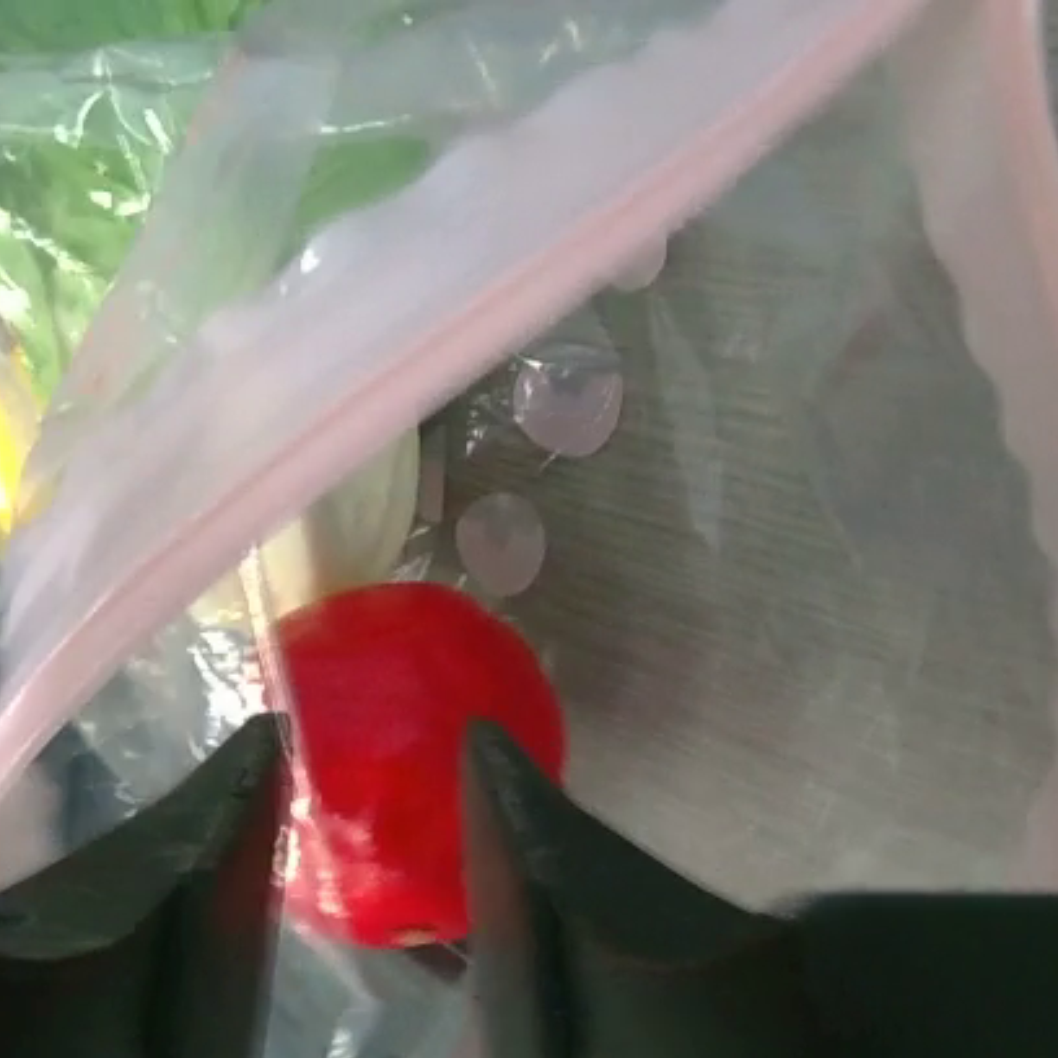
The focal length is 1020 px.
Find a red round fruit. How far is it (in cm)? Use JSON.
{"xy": [387, 672], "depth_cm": 19.4}
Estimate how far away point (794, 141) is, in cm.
19.1
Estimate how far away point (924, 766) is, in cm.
19.3
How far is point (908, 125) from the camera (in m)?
0.176
